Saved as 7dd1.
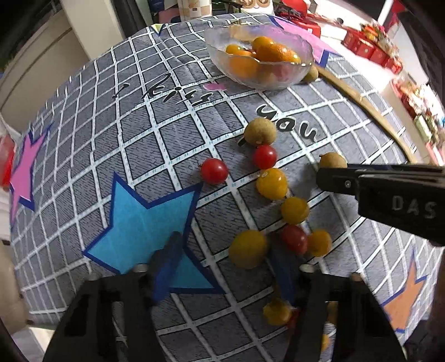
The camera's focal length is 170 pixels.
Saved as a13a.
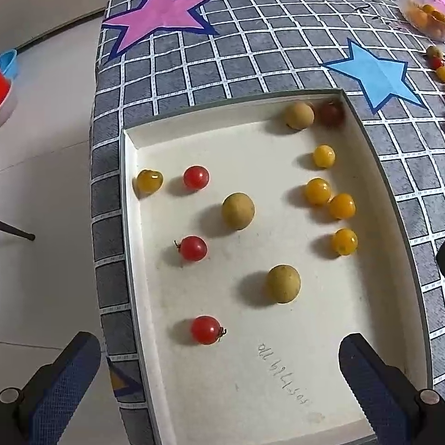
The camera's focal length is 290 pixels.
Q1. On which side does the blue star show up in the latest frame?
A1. right

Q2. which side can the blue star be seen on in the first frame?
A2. left

